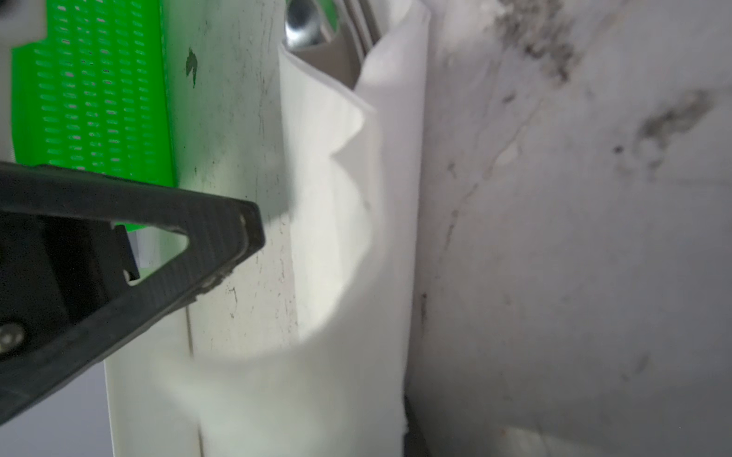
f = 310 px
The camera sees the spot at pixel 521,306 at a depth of 6.7 centimeters.
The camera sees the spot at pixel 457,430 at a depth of 8.2 centimeters.
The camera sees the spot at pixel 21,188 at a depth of 8.2 centimeters.
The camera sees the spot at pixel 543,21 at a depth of 6.0 centimeters.
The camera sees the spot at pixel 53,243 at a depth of 10.1 centimeters.
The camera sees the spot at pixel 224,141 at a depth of 19.8 centimeters.
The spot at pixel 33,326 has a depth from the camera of 8.9 centimeters.
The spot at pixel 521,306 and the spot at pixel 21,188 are 12.5 centimeters apart.
